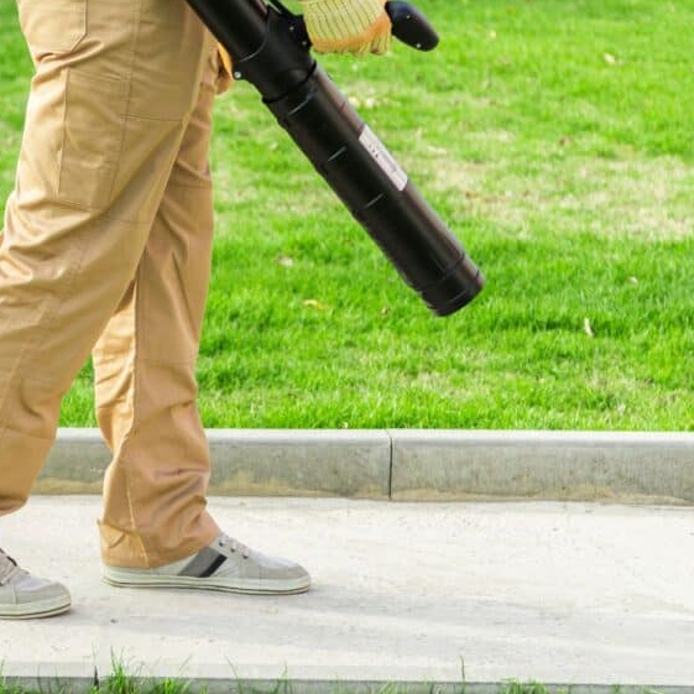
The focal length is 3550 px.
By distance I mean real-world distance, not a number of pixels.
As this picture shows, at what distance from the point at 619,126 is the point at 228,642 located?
8.83m

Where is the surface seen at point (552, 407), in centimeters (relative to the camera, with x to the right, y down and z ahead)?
(57, 17, 983)

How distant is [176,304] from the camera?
25.2 feet

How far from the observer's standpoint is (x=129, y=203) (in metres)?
7.09

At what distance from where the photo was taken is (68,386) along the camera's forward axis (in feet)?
24.2

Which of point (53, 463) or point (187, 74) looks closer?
point (187, 74)

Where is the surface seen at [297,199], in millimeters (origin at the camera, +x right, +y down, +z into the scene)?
(-195, -580, 13965)

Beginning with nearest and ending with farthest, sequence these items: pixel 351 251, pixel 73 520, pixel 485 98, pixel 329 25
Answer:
pixel 329 25
pixel 73 520
pixel 351 251
pixel 485 98

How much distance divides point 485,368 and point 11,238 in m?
3.48

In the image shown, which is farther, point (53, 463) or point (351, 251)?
point (351, 251)

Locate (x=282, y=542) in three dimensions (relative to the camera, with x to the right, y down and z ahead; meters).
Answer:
(-0.16, 0.47, 8.57)

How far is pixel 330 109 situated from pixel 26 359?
795 millimetres

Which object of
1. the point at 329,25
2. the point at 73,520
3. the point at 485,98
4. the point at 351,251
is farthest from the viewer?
the point at 485,98

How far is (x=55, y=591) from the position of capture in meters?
7.54

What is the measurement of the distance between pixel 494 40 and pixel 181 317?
12.2 metres

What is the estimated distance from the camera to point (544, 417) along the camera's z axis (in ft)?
31.5

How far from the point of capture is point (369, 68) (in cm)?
1843

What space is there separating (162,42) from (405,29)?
0.48m

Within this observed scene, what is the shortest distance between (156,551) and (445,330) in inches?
128

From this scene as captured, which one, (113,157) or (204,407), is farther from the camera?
(204,407)

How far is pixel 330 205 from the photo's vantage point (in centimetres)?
1379

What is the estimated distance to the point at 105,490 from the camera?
781 cm

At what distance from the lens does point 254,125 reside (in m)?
16.4
